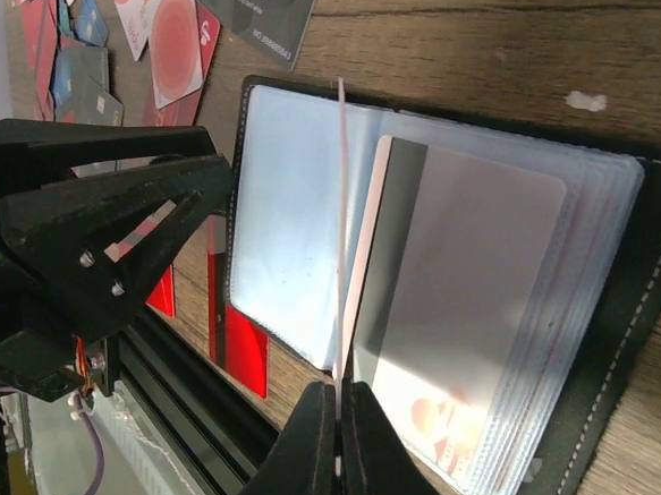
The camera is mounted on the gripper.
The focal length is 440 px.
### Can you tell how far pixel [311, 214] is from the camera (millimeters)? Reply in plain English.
The estimated depth of pixel [311, 214] from the camera is 163mm.

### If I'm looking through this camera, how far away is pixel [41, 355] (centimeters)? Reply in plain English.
The z-distance from the camera to pixel [41, 355] is 14.7cm.

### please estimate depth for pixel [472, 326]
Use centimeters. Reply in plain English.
From the viewpoint of this photo, pixel [472, 326] is 11.6cm away.

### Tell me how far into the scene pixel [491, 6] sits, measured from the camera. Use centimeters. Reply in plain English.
The distance between the lens and pixel [491, 6] is 11.3cm.

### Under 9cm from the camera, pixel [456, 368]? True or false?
false

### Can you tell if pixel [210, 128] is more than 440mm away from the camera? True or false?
false

